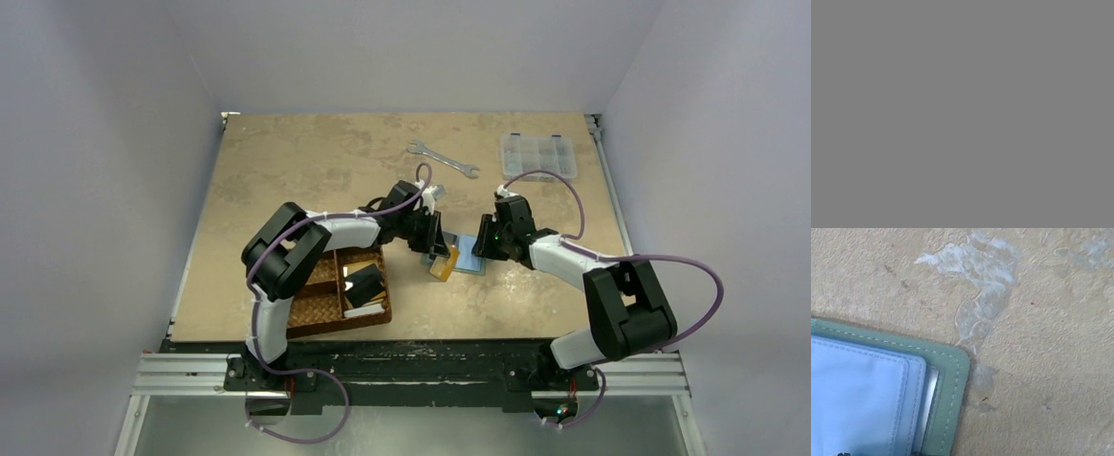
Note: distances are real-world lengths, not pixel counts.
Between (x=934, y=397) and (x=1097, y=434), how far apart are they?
5.6cm

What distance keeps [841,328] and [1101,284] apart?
9.0cm

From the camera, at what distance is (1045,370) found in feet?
0.48

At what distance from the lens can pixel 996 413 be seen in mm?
149

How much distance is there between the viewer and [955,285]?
0.14 meters

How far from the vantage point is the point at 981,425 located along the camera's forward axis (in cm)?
15.0

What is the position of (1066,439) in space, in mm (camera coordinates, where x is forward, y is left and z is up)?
(147, -35, -34)

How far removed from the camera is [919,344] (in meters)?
0.15

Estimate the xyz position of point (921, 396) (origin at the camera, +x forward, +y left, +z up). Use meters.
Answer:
(0.148, 0.015, -0.020)

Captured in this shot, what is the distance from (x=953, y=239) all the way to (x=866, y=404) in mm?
67

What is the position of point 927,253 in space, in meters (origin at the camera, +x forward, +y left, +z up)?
(0.145, 0.013, 0.030)

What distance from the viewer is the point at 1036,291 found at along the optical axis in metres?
0.14

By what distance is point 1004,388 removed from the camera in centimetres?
14.7

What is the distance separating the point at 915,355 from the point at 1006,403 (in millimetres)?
36

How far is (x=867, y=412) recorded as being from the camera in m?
0.15

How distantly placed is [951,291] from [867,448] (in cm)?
6.7

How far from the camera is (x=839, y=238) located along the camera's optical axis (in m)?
0.15

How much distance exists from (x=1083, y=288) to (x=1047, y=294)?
0.036 ft
